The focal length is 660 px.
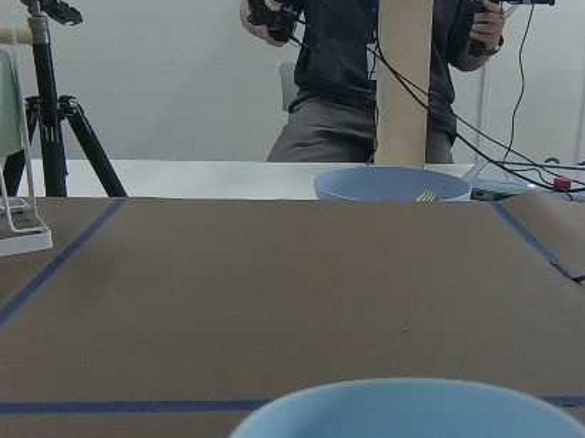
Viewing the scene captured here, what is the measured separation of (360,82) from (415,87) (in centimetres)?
41.3

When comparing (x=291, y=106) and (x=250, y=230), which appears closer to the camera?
(x=250, y=230)

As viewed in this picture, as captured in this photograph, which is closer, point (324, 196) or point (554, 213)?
point (554, 213)

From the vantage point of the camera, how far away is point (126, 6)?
2.478 meters

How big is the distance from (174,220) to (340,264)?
0.637ft

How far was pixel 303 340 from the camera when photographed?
0.408 metres

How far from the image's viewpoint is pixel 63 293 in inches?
18.95

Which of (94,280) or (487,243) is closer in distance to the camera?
(94,280)

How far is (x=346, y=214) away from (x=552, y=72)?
87.55 inches

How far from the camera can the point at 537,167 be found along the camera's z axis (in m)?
1.229

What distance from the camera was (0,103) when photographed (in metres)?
0.571

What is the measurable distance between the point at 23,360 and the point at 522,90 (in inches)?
99.21

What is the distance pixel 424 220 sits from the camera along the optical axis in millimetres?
651

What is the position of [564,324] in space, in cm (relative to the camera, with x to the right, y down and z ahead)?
(18.0, 7.0, 42.5)

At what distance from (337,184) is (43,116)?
36.9 centimetres

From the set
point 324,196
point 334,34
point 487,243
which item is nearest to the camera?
point 487,243

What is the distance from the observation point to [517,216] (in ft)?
2.165

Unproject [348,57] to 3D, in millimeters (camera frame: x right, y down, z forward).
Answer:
(137, -391, 1603)

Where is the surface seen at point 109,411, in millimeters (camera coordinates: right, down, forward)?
(-91, 96, 340)

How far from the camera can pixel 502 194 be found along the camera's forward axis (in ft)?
3.562

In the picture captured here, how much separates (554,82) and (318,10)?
1.383m

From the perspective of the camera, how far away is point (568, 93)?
8.529ft

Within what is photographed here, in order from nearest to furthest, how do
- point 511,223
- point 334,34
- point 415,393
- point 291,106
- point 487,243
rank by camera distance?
1. point 415,393
2. point 487,243
3. point 511,223
4. point 334,34
5. point 291,106
